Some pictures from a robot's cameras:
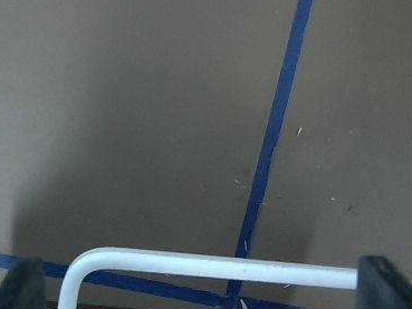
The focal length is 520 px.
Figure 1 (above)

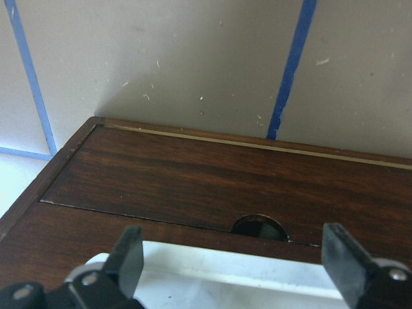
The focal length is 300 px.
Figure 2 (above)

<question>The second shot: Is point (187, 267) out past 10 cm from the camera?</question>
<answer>Yes.</answer>
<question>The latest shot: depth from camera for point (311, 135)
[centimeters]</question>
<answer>28.5 cm.</answer>
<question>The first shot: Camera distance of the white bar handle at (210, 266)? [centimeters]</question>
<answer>22.6 cm.</answer>
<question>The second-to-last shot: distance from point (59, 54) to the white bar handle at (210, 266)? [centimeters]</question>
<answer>18.1 cm.</answer>
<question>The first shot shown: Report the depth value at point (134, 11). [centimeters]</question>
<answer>33.3 cm.</answer>
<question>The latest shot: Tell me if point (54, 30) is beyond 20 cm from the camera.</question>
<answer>Yes.</answer>
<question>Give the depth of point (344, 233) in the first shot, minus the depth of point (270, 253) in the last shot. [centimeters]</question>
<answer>17.9 cm.</answer>
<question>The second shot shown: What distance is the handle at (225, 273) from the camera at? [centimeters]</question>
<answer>17.8 cm.</answer>
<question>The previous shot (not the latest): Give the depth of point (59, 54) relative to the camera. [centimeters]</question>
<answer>33.0 cm.</answer>
